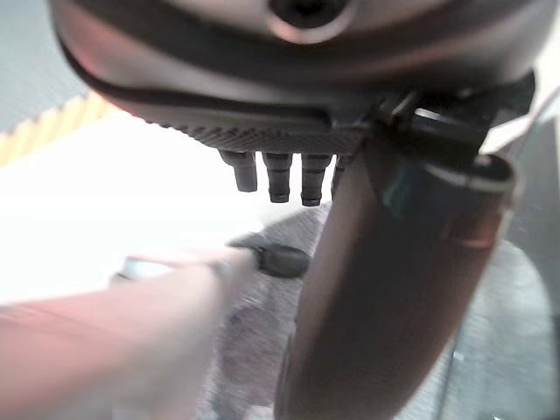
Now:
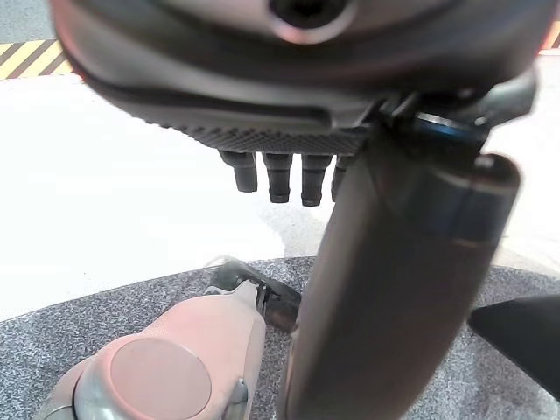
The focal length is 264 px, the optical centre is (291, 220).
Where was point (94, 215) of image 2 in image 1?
[93, 242]
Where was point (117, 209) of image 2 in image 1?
[109, 230]
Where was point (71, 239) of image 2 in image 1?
[83, 267]
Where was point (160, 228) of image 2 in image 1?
[150, 232]
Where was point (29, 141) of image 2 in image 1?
[16, 204]
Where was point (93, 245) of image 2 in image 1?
[102, 265]
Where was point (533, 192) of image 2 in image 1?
hidden
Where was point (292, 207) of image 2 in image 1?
hidden
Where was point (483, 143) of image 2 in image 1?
on the gripper
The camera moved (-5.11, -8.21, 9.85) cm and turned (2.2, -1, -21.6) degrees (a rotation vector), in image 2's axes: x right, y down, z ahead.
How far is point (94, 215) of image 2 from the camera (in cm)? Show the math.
In image 1: (93, 242)
Lens distortion: small
With the camera's turn undone = (93, 242) rotated by (-2.2, 1, 21.6) degrees = (104, 179)
Shift in y = 179 − 215 = -36 px
Pixels from centre = 179 − 220 = -41 px
Depth = (focal length × move down − pixels from centre × move ahead) ÷ shift = (264 × (-8.21) − (-41) × 9.85) ÷ (-36) = (-2167.44 − (-403.85)) ÷ (-36) = -1763.59 ÷ (-36) = 49.0 cm
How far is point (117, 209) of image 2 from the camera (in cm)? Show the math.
In image 1: (109, 230)
Lens distortion: small
With the camera's turn undone = (109, 230) rotated by (-2.2, 1, 21.6) degrees = (123, 174)
Shift in y = 174 − 209 = -35 px
Pixels from centre = 174 − 220 = -46 px
Depth = (focal length × move down − pixels from centre × move ahead) ÷ shift = (264 × (-8.21) − (-46) × 9.85) ÷ (-35) = (-2167.44 − (-453.1)) ÷ (-35) = -1714.34 ÷ (-35) = 49.0 cm
